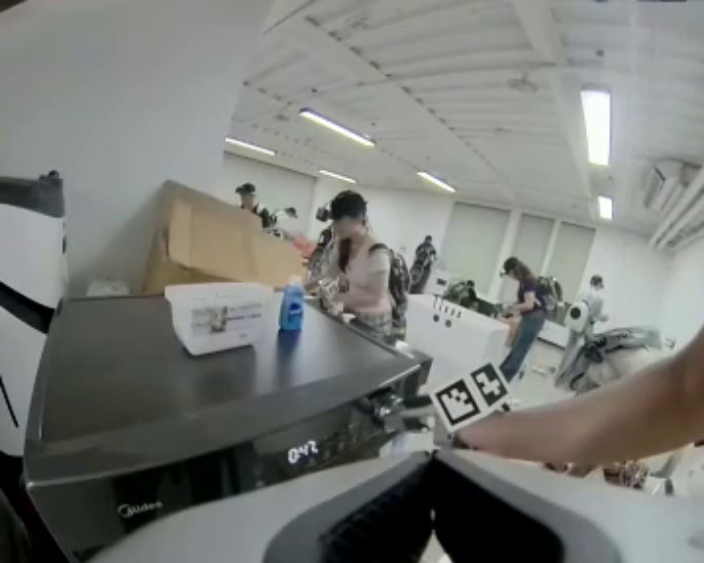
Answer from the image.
From where the camera sits, does the surface at (379, 220) lie nearer than the surface at (424, 122)?
No.

What's the range from the camera to the surface at (522, 126)? Tell me briefly.
Maybe 2.67 metres.

Judge whether the surface at (489, 289) lies more than 6 metres away from the camera.
No.

The surface at (583, 163) or the surface at (650, 226): which one is farther away from the camera? Tell me briefly.
The more distant is the surface at (650, 226).

Please estimate how far the surface at (438, 338) lies from the surface at (522, 126). Tell me briefly.
approx 2.66 metres

What's the depth to the surface at (438, 338)? Tell me briefly.
Estimated at 3.48 metres.

